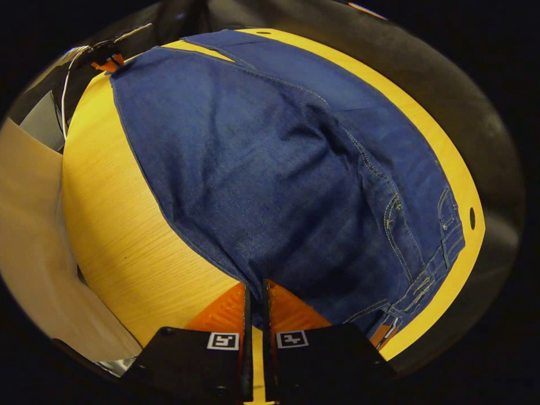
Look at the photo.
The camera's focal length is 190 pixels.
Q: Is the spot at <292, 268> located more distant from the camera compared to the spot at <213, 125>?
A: no
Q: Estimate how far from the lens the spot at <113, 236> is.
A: About 13.9 centimeters from the camera.
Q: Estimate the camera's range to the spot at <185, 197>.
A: The depth is 15.4 centimeters.
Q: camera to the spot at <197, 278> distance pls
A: It's 14.3 centimeters away.
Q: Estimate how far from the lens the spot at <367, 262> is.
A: It's about 15.3 centimeters away.
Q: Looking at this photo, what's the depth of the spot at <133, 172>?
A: 15.3 centimeters, roughly.
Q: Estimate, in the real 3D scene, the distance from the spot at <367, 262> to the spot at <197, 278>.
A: They're about 16.3 centimeters apart.
